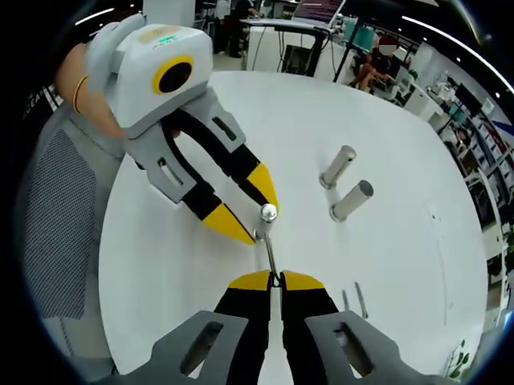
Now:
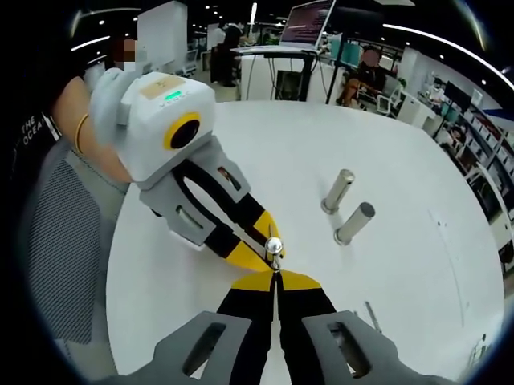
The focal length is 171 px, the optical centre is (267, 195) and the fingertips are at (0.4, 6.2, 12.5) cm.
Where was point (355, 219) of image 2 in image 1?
[352, 197]
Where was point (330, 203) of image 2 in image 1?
[328, 178]
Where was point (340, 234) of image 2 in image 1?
[336, 210]
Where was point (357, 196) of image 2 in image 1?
[356, 174]
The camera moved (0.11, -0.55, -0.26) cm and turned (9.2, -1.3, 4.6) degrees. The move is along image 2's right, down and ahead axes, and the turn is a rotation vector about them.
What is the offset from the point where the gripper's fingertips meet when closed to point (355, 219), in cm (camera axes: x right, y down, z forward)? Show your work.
Same point in image 1: (352, 197)
Lens distortion: small
Without the rotation = (352, 197) rotated by (-9.2, 1.3, -4.6) degrees = (359, 218)
Shift in x = 359 - 355 = 4 px, too small to triangulate
Depth ≈ 16.0 cm
Right of the camera ≈ 9.1 cm
Down from the camera ≈ 2.5 cm
From the fingertips = (right, down, depth) - fingertips = (9.1, 2.5, 16.0) - (0.4, 6.2, 12.5) = (8.7, -3.7, 3.5) cm
If I closed now, would that point be between the fingertips? no
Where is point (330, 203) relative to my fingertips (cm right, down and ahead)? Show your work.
Same point in image 1: (328, 178)
Lens distortion: small
Without the rotation = (328, 178) rotated by (-9.2, 1.3, -4.6) degrees = (332, 200)
Shift in y = 200 - 203 = -3 px, too small to triangulate
Depth ≈ 21.2 cm
Right of the camera ≈ 8.2 cm
Down from the camera ≈ 1.0 cm
From the fingertips = (right, down, depth) - fingertips = (8.2, 1.0, 21.2) - (0.4, 6.2, 12.5) = (7.8, -5.2, 8.7) cm
If I closed now, would that point be between the fingertips? no
